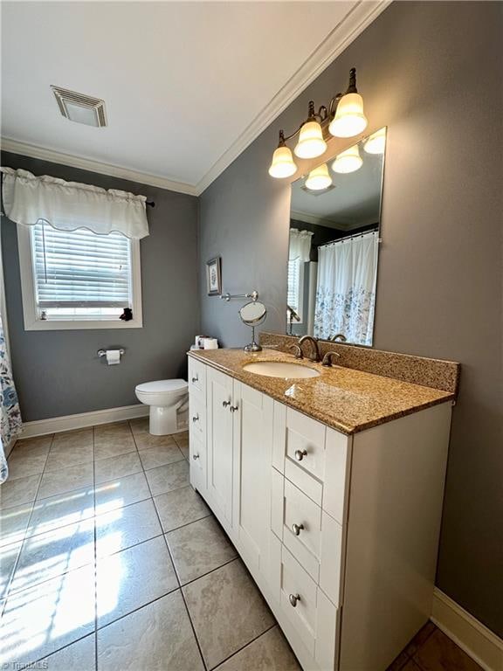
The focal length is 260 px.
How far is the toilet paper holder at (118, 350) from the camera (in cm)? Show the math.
Edge pixels: (97, 353), (124, 351)
Real size ≈ 26.3 cm
Size in the image = √((124 − 97)² + (353 − 351)²) = 27 px
Distance = focal length × real size ÷ size in the image = 260 × 26.3 ÷ 27 = 253.3 cm
